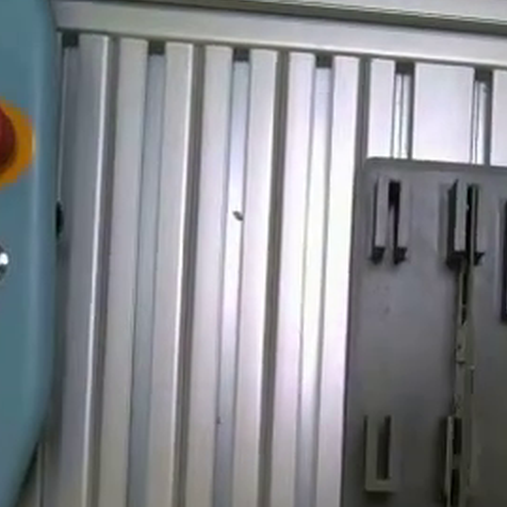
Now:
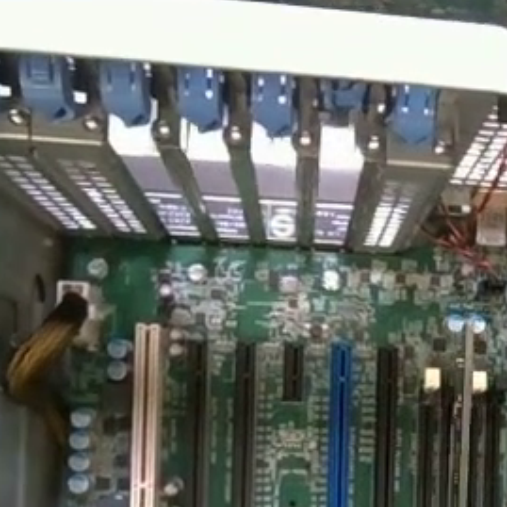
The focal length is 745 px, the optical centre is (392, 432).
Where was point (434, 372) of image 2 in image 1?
out of view
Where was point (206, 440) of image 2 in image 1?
out of view
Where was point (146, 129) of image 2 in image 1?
out of view
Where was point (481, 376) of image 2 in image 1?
out of view
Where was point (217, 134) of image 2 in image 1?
out of view
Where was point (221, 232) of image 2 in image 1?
out of view
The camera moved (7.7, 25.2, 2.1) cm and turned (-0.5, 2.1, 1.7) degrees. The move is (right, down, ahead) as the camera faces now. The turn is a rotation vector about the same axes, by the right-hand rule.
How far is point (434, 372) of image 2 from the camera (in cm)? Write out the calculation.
Match in image 1: out of view, so can't triangulate
Estimated depth ≈ 31.9 cm
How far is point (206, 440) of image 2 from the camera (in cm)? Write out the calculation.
Match in image 1: out of view, so can't triangulate
Estimated depth ≈ 31.7 cm
